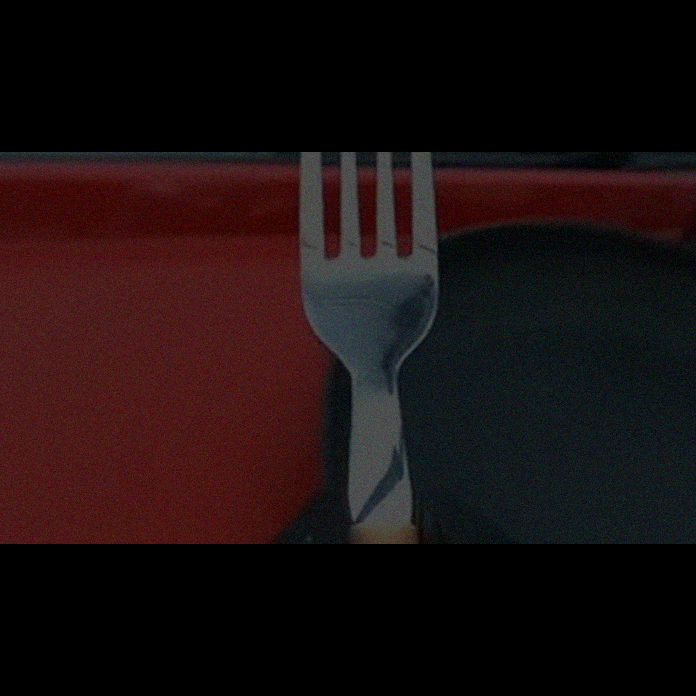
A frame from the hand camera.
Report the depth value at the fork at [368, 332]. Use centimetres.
12.2 centimeters

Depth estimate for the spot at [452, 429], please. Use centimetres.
23.3 centimeters

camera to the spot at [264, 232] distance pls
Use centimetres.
29.9 centimeters

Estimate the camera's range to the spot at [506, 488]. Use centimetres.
22.6 centimeters

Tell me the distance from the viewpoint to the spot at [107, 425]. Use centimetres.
22.1 centimeters

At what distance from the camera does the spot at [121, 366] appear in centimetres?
23.9 centimeters

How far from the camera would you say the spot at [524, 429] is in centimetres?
24.4 centimeters

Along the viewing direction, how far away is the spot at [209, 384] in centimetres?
24.2 centimeters

